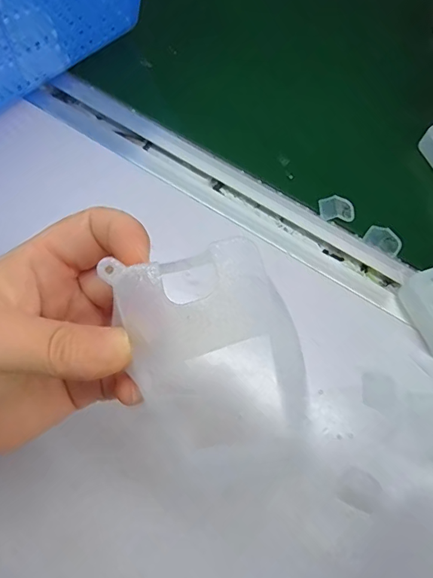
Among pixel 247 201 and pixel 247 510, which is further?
pixel 247 201

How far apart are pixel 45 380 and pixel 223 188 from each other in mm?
212

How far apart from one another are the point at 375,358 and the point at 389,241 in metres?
0.09

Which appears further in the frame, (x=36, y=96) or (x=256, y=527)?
(x=36, y=96)

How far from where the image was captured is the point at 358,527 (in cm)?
25.5

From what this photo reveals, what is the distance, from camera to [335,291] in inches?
12.00

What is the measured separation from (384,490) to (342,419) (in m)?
0.04

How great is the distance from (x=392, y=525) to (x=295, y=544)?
5.7 cm

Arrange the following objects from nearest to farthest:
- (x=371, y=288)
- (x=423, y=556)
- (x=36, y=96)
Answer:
1. (x=423, y=556)
2. (x=371, y=288)
3. (x=36, y=96)

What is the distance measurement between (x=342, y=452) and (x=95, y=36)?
0.36 meters

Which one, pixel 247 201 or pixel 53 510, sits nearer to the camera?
pixel 53 510

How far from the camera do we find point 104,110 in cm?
36.9

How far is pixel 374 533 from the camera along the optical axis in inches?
9.97

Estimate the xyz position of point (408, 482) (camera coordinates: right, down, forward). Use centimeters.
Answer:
(11.4, 11.5, 26.2)

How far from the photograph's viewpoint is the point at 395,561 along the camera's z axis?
9.81 inches

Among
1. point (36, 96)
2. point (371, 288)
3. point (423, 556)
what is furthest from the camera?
point (36, 96)

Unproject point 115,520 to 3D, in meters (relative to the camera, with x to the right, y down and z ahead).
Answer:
(-0.059, 0.135, 0.257)

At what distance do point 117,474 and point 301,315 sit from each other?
0.15 meters

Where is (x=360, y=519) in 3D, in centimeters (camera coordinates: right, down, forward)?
(8.4, 13.4, 25.6)

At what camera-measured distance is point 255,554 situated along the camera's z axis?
0.834 ft

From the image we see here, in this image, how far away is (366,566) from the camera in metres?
0.25

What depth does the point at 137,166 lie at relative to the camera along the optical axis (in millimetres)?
352

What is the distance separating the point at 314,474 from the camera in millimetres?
267
